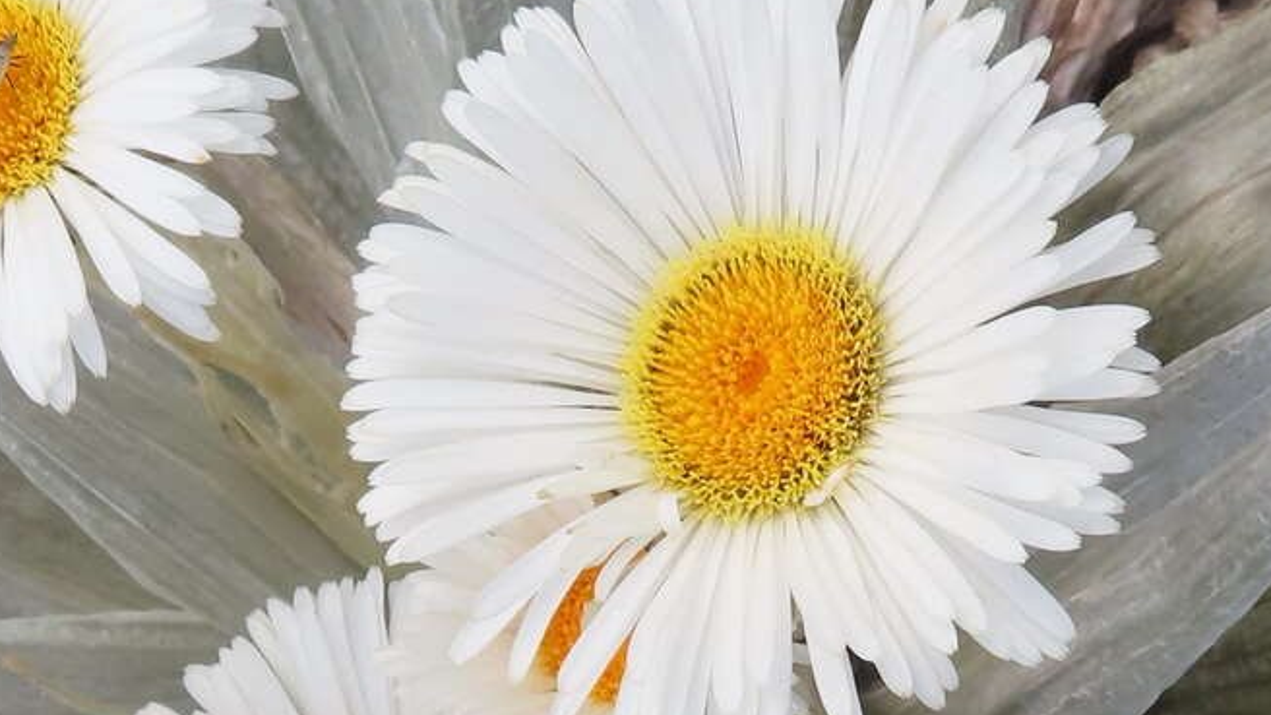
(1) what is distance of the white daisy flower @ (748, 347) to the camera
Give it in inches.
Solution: Depth: 9.9 inches.
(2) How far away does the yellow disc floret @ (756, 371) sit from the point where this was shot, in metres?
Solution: Maybe 0.252 metres.
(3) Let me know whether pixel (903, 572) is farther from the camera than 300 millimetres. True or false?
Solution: False.
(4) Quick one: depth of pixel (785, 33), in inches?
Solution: It's about 9.8 inches away.
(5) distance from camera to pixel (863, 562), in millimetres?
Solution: Looks like 241 millimetres.
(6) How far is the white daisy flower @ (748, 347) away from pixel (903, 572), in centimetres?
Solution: About 2.8 centimetres, straight-line.
